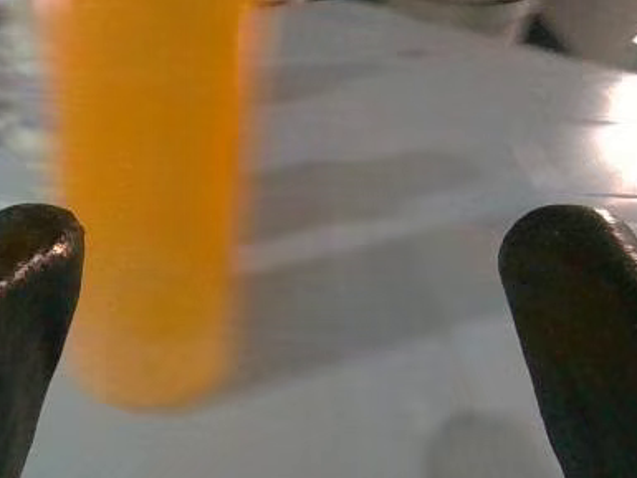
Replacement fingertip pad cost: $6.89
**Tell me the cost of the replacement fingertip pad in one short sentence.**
The replacement fingertip pad costs $6.89.

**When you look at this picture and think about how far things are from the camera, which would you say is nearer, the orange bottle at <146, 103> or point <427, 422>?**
orange bottle at <146, 103>

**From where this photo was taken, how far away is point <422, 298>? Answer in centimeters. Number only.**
25.3

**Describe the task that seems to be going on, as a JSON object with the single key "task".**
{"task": "possibly reaching for or moving near a blurry orange object"}

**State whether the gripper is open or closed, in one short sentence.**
The gripper is open.

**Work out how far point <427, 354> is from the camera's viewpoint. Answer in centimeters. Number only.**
22.4

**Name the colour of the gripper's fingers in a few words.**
Black or very dark

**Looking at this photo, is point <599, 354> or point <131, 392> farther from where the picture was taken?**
point <131, 392>

